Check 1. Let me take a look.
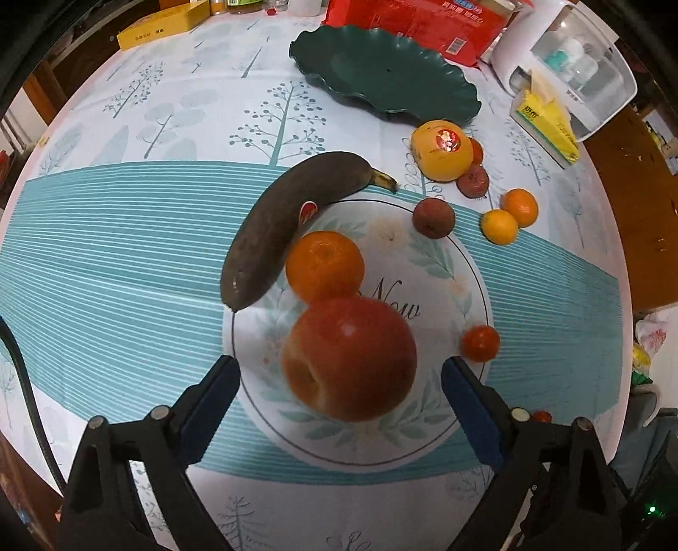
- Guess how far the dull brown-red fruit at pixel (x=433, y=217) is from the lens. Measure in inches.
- 6.8 in
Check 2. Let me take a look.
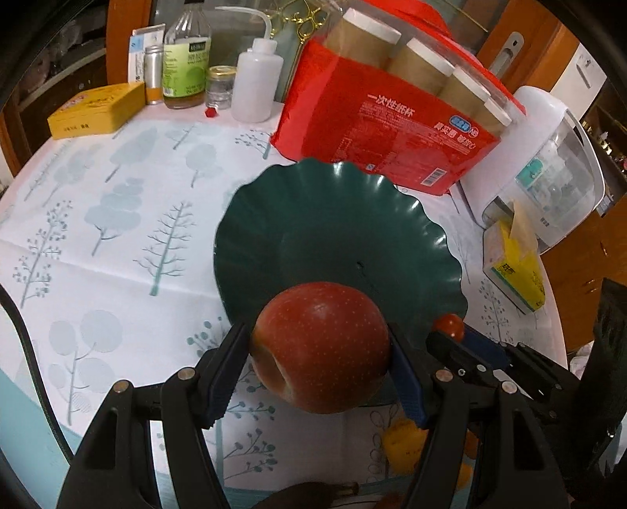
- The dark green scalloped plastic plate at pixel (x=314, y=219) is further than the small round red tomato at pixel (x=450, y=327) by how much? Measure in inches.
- 3.1 in
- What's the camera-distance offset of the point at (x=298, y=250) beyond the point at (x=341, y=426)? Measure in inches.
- 2.2 in
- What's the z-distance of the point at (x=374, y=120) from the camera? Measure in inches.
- 8.3 in
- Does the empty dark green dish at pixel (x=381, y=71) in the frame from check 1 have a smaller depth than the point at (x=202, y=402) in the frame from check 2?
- no
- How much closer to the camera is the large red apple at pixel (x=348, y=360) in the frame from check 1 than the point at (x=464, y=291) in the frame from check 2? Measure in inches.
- 5.9 in
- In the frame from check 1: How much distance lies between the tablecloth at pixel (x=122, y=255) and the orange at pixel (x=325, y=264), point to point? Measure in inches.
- 6.3 in
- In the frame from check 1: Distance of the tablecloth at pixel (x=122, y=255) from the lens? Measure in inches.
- 5.9 in
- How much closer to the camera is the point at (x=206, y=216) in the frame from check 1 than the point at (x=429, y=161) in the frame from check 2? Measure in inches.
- 3.8 in
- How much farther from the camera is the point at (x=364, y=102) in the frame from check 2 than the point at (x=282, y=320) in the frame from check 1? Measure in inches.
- 1.0 in
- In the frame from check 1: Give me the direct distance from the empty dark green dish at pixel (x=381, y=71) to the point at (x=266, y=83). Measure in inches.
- 5.6 in
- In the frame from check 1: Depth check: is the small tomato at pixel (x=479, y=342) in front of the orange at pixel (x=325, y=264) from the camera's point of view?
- no
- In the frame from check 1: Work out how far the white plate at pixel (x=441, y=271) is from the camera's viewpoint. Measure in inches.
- 7.5 in
